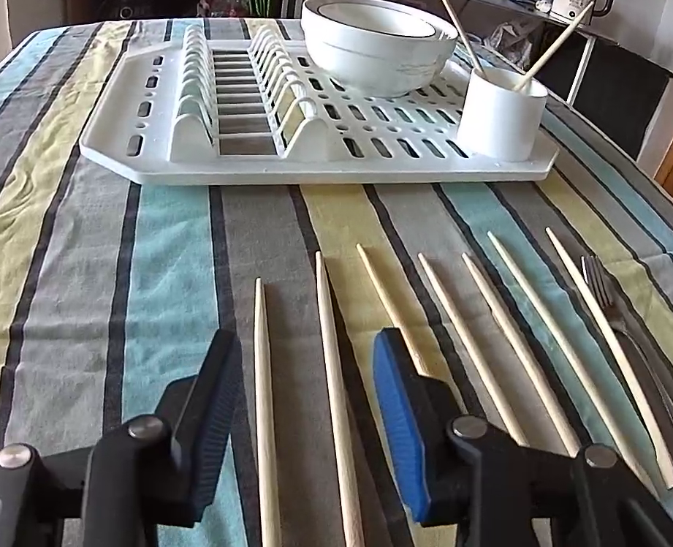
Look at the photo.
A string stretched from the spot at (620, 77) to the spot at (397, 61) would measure 180.0 cm.
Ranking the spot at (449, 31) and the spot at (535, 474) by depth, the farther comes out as the spot at (449, 31).
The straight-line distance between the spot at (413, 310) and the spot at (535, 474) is 15.7 cm.
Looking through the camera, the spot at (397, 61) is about 35.1 cm away.
